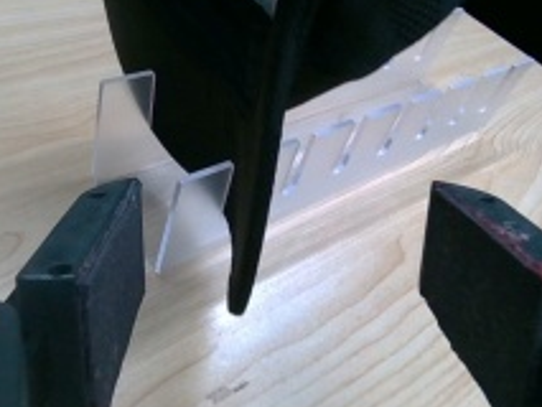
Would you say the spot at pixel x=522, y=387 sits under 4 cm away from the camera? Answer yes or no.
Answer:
No
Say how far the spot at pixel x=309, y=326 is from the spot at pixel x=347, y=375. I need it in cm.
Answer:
It comes to 2.8 cm.
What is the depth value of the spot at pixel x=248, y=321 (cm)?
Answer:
Approximately 26.1 cm.
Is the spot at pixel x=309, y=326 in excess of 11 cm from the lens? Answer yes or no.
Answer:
Yes
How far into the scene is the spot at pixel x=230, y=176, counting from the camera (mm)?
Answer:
Its depth is about 236 mm.
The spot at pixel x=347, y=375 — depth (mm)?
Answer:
Looks like 259 mm.
